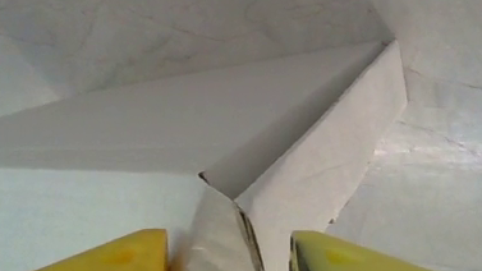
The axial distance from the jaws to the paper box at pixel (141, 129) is 2.2 inches.
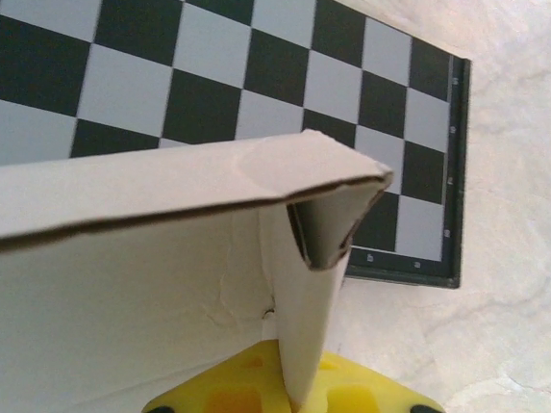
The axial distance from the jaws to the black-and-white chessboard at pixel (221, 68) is 6.4 inches.
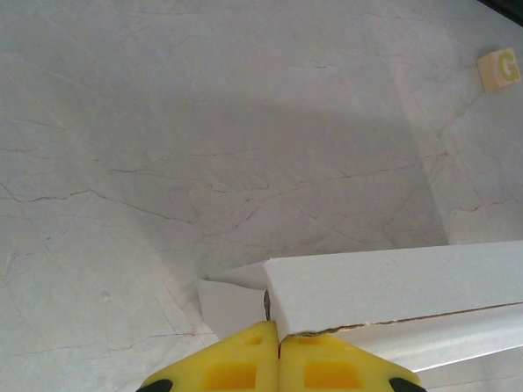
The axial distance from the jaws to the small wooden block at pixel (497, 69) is 9.5 inches.
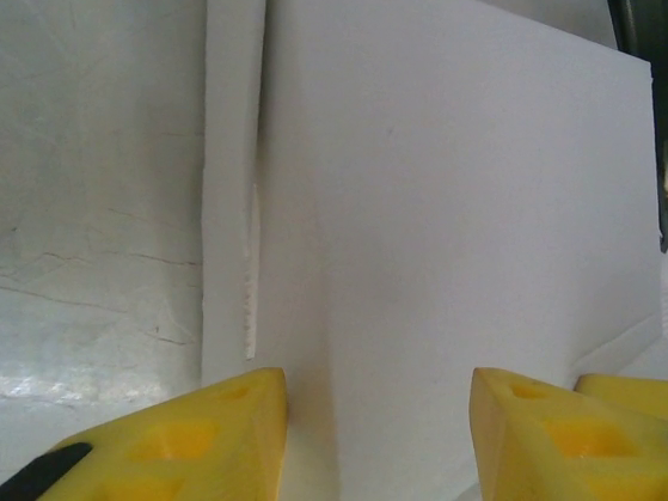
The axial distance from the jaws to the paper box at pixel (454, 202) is 1.6 inches.
